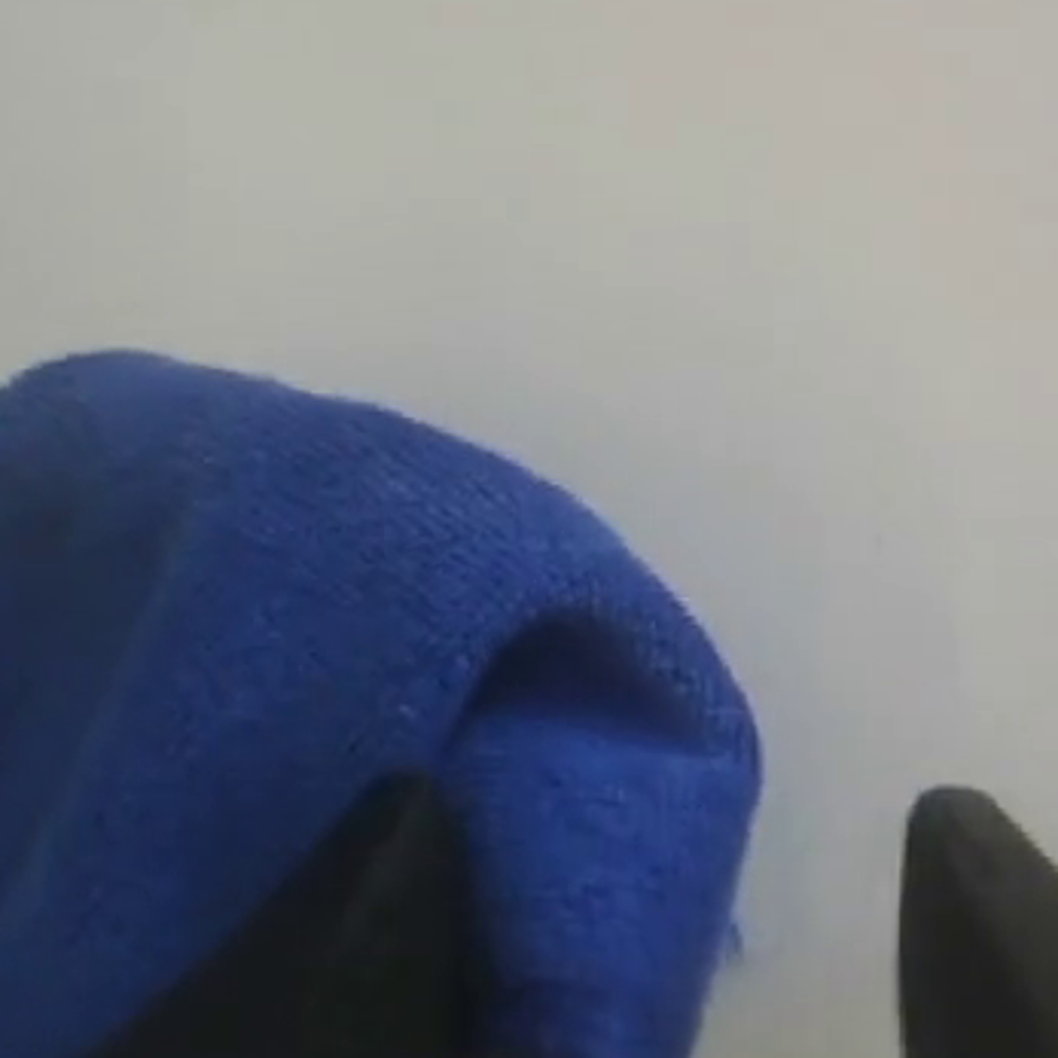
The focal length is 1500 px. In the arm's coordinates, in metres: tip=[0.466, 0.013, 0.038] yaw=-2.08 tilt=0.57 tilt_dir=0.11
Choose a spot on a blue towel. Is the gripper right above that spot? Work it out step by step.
Blue towel: pixel (178, 602)
Spot straight below the gripper: (667, 896)
Offset right in the image: about -0.033 m
Offset up in the image: about 0.023 m
Image right, in the arm's axes = (cos(yaw), sin(yaw)) = (cos(-2.08), sin(-2.08)) = (-0.487, -0.873)
Image up, in the arm's axes = (-sin(yaw), cos(yaw)) = (0.873, -0.487)
Move = offset right * image right + offset up * image up = -0.033 * (-0.487, -0.873) + 0.023 * (0.873, -0.487) = (0.036, 0.018) m
Goal = tip + move = (0.466, 0.013) + (0.036, 0.018) = (0.502, 0.031) m
Distance to move = sqrt(0.036^2 + 0.018^2) = 0.040 m
Lined up (within 0.02 m)? 0.040 >= 0.02, so no
